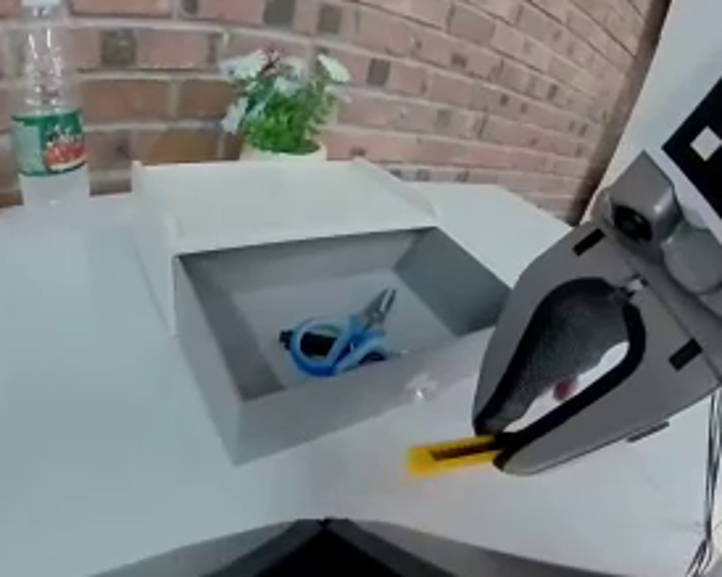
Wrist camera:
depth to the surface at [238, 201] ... 271mm
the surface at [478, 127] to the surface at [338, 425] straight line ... 699mm
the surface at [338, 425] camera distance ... 220mm
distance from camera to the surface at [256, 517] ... 167mm
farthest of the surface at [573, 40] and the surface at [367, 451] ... the surface at [573, 40]
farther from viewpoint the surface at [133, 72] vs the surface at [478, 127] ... the surface at [478, 127]
